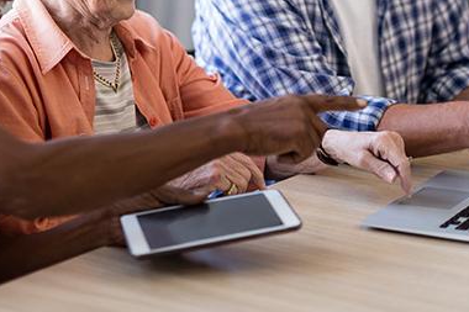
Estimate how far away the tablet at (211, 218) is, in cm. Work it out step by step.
Edges: (124, 238), (293, 207)
Actual size ≈ 22.6 cm
Apparent size = √((293 − 124)² + (238 − 207)²) = 172 px
Focal length ≈ 1210 px
Distance = focal length × actual size ÷ apparent size = 1210 × 22.6 ÷ 172 = 159.0 cm
